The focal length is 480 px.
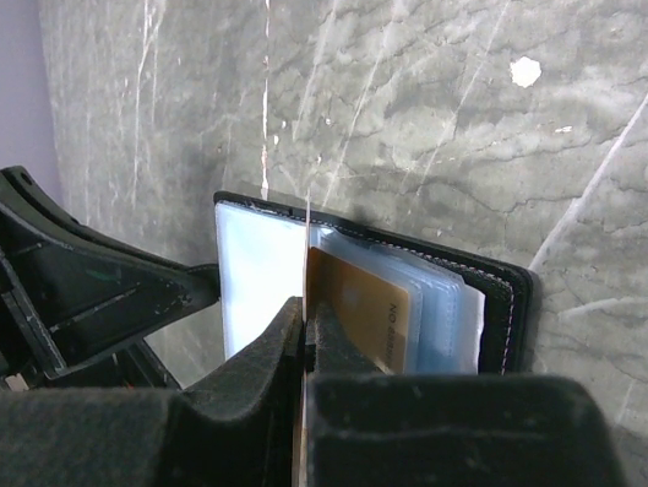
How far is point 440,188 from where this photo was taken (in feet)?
0.453

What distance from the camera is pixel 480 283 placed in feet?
0.414

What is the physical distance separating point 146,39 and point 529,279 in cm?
28.2

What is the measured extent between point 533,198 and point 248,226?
0.423 ft

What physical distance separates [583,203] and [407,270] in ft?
0.171

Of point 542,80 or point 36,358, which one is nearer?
point 542,80

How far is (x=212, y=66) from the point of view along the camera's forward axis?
0.237 m

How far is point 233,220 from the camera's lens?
0.223 metres

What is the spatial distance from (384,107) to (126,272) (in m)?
0.149

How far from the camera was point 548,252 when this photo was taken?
0.377 feet

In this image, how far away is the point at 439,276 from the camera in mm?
134

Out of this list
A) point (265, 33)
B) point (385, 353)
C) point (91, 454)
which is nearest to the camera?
point (91, 454)

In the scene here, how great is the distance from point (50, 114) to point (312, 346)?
0.633 meters

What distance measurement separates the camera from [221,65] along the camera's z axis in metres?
0.230

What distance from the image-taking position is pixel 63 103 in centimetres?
52.9

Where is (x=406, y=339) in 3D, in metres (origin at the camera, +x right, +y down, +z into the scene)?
(0.024, 0.028, 0.139)

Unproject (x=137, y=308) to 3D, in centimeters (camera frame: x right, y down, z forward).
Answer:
(-9.2, 3.2, 23.8)

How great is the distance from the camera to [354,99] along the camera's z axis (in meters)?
0.161

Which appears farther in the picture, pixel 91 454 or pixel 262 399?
pixel 262 399

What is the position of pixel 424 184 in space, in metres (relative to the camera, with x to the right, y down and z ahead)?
(0.030, -0.017, 0.143)

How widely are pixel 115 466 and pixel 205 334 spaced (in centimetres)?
27.9

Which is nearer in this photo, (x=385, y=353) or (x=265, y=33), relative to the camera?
(x=385, y=353)

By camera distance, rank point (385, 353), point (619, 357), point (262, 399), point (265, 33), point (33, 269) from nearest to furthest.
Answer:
1. point (262, 399)
2. point (619, 357)
3. point (385, 353)
4. point (265, 33)
5. point (33, 269)
